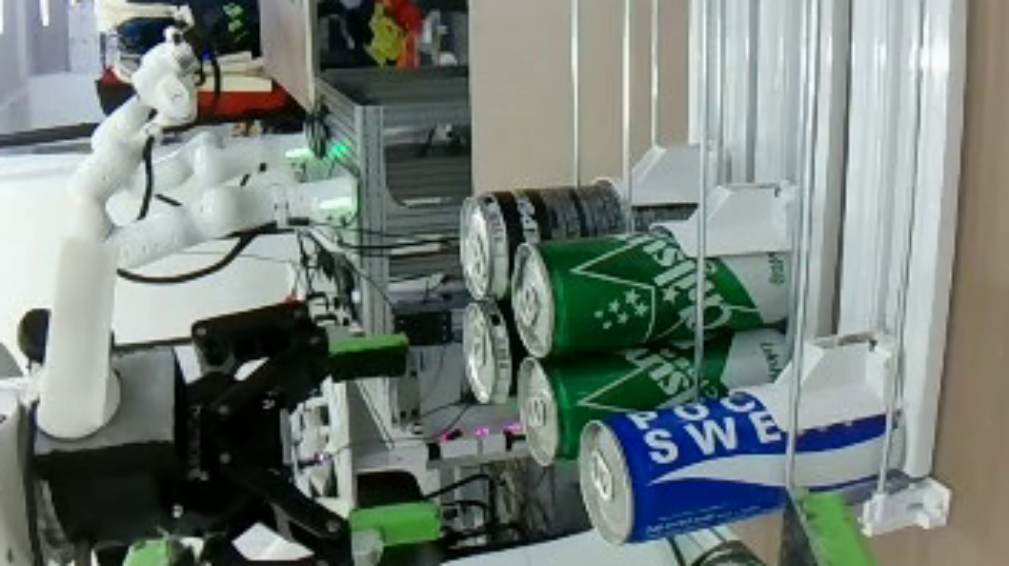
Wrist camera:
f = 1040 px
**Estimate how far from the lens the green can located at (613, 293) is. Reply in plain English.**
The camera sees the green can located at (613, 293) at a depth of 46.1 centimeters.

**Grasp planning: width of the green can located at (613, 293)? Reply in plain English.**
A grasp on the green can located at (613, 293) requires a jaw opening of about 5.2 centimeters.

